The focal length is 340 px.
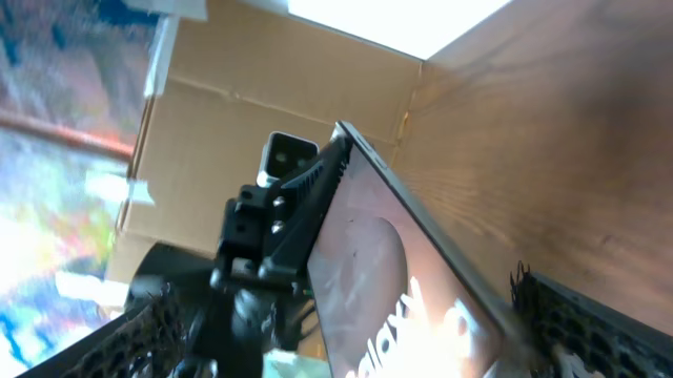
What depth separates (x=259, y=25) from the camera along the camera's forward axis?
2.592 feet

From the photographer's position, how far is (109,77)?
756mm

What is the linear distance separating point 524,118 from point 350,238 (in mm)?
349

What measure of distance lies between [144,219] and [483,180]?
742mm

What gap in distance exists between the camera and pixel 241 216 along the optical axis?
22.7cm

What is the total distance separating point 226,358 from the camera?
0.872 feet

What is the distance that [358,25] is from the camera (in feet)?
2.541

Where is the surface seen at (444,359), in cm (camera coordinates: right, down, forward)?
(2.9, 4.6, 9.0)

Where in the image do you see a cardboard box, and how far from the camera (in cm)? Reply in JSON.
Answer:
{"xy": [264, 100], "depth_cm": 80.2}

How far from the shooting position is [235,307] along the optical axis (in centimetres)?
25.8

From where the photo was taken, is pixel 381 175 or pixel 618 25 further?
pixel 618 25

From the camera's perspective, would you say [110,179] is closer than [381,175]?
No

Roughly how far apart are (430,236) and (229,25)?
82.4 centimetres

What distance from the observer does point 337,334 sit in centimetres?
14.8

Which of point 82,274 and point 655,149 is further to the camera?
point 82,274

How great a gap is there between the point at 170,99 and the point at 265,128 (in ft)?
0.729

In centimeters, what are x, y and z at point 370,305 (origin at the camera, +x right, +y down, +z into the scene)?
(1.4, 4.4, 12.8)

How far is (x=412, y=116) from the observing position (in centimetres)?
81.1
